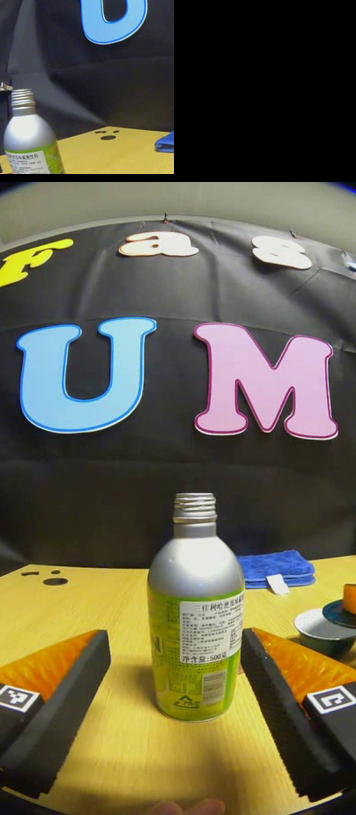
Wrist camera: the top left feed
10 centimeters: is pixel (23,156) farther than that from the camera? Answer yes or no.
yes
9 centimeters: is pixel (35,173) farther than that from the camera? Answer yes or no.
yes
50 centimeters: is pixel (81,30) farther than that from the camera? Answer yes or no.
yes
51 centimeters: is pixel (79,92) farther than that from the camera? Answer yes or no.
yes
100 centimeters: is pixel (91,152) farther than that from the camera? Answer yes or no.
no
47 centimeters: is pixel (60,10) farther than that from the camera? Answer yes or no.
yes
